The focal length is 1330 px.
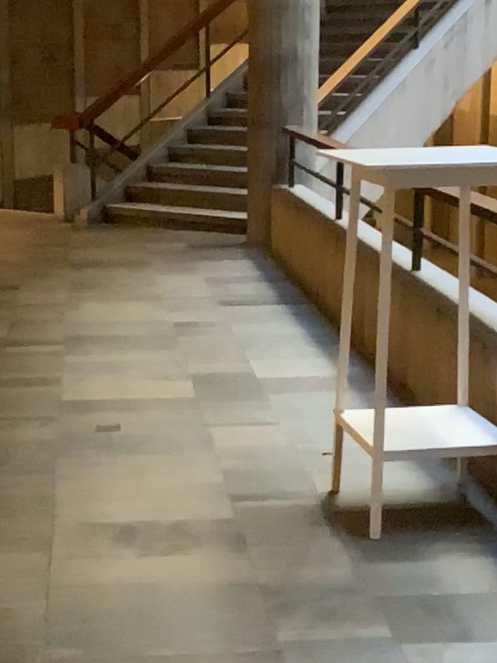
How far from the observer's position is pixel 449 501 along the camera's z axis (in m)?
4.46

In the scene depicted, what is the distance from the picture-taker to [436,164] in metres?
4.03

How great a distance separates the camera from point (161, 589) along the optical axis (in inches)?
148

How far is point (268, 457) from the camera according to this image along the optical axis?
490cm

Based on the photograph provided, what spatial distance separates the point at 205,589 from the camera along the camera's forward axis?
12.4 ft

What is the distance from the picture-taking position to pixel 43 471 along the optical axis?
4.71m
